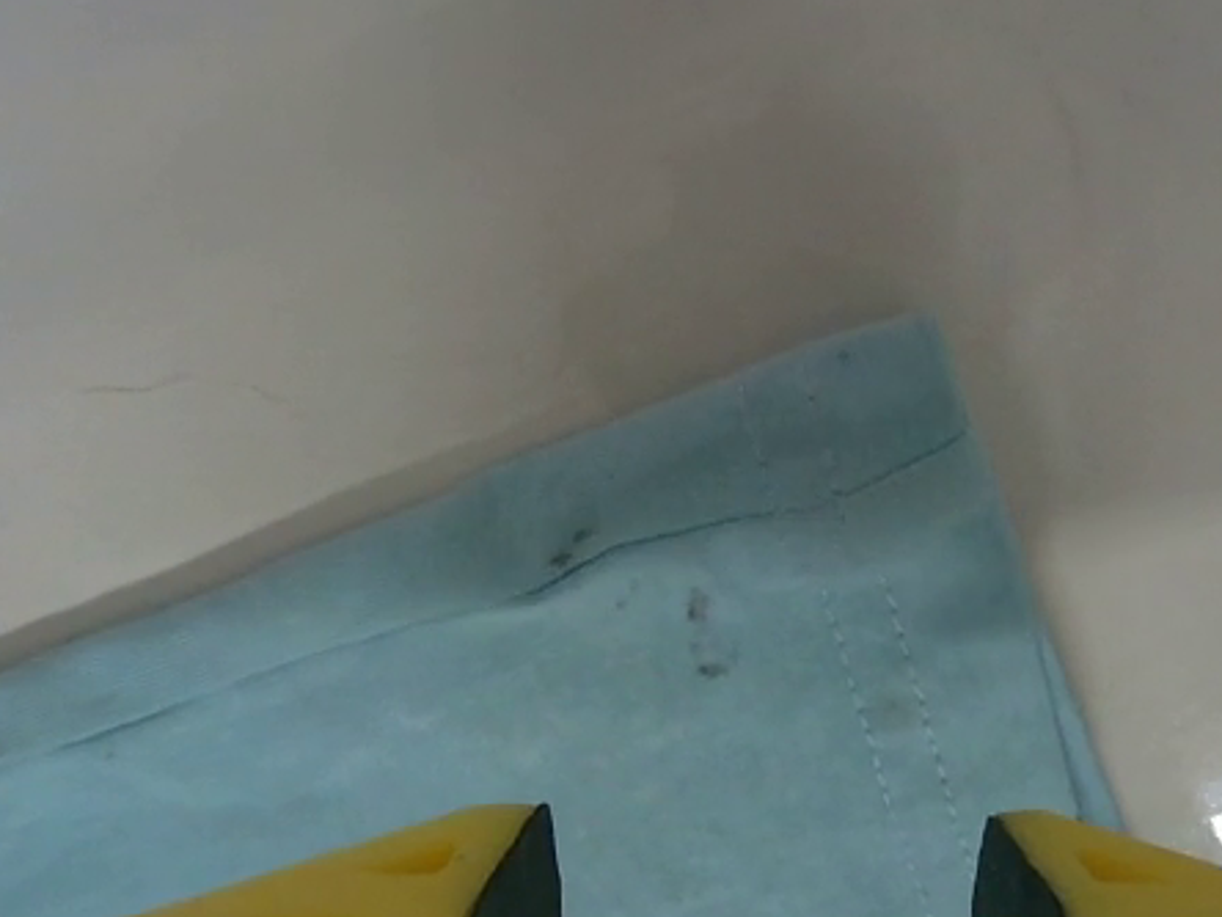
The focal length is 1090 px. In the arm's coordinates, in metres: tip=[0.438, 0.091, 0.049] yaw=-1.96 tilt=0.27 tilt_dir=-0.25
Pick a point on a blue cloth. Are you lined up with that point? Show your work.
Blue cloth: at (730, 626)
Spot straight below the gripper: (776, 714)
Offset right in the image ≈ -0.004 m
Offset up in the image ≈ 0.010 m
Image right, in the arm's axes = (cos(yaw), sin(yaw)) = (cos(-1.96), sin(-1.96)) = (-0.379, -0.925)
Image up, in the arm's axes = (-sin(yaw), cos(yaw)) = (0.925, -0.379)
Move = offset right * image right + offset up * image up = -0.004 * (-0.379, -0.925) + 0.010 * (0.925, -0.379) = (0.011, 0.000) m
New position = tip + move = (0.438, 0.091) + (0.011, 0.000) = (0.449, 0.091) m
Length of the move = sqrt(0.011^2 + 0.000^2) = 0.011 m
Lined up (within 0.02 m)? 0.011 < 0.02, so yes
